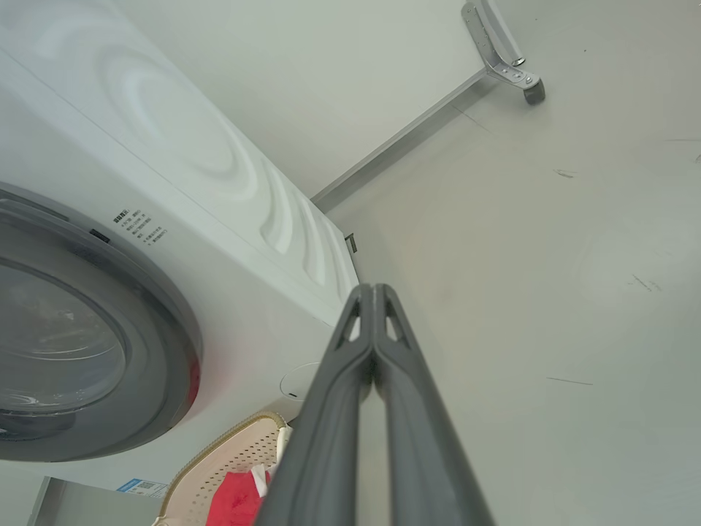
Query: How far apart are the spot at x=163, y=151 and the spot at x=76, y=366 in real space, point to point?
Options: 19 centimeters | 35 centimeters
Result: 35 centimeters
Query: How far apart are the spot at x=272, y=189 and the spot at x=119, y=274 in real space, point to point?
Options: 35 centimeters | 71 centimeters
Result: 35 centimeters
Query: How far apart are the spot at x=197, y=251 and the spot at x=551, y=151 in real space, point to point?
Options: 66 centimeters | 30 centimeters | 14 centimeters
Result: 66 centimeters
Query: How much farther than the spot at x=677, y=385 is the spot at x=76, y=366 from the camera?
Options: 16 centimeters | 6 centimeters | 10 centimeters
Result: 16 centimeters
Query: So which is further, the spot at x=551, y=151 or the spot at x=119, y=274?
Options: the spot at x=551, y=151 | the spot at x=119, y=274
Result: the spot at x=551, y=151
Query: What distance separates the spot at x=272, y=189 from the camera?
Options: 67 centimeters | 420 centimeters | 123 centimeters | 227 centimeters
Result: 67 centimeters
Query: Please tell me the depth of the spot at x=197, y=251 as seen from the camera.
Options: 25 centimeters | 15 centimeters | 40 centimeters
Result: 40 centimeters
